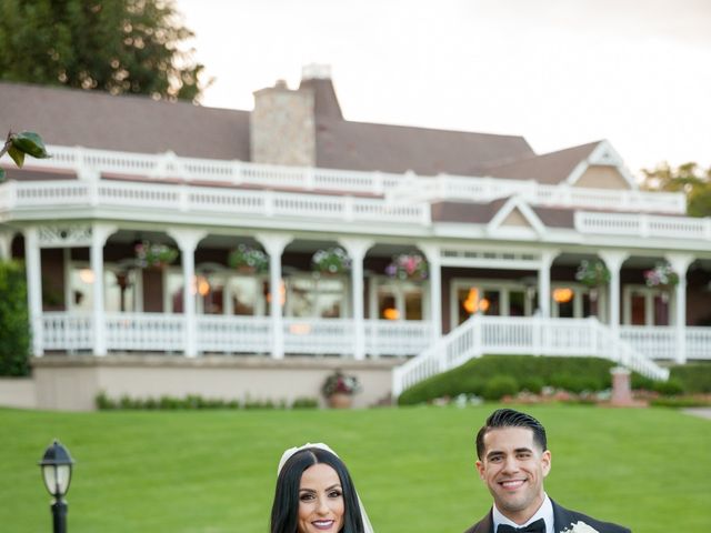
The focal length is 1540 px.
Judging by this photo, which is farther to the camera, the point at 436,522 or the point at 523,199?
the point at 523,199

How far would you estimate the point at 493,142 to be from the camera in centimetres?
4134

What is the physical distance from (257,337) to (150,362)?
266cm

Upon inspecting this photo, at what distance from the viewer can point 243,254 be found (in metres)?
30.4

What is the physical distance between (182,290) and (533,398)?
25.9ft

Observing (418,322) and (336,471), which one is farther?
(418,322)

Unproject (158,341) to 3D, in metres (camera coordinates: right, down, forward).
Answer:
(-3.72, 1.41, 28.95)

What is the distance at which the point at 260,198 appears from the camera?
3036cm

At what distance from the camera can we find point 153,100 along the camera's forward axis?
118ft

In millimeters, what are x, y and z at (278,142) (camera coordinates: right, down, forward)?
(-1772, -2842, 35250)

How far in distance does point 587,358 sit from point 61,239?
11018 millimetres

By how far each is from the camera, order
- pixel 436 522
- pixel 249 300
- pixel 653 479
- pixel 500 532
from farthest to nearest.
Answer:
pixel 249 300, pixel 653 479, pixel 436 522, pixel 500 532

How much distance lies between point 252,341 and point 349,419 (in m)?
6.77

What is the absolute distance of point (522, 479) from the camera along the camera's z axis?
4637mm

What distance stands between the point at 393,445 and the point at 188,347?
8792 millimetres

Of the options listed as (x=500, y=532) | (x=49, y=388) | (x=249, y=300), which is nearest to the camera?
(x=500, y=532)

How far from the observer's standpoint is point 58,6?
154 ft

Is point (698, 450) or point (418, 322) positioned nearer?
point (698, 450)

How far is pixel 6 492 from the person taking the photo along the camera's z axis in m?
18.2

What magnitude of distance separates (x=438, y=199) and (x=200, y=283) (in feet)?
18.1

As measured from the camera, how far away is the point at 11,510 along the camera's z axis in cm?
1736

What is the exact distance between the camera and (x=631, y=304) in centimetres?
3819

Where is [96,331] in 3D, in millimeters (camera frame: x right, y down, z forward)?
(-4744, 1189, 28094)
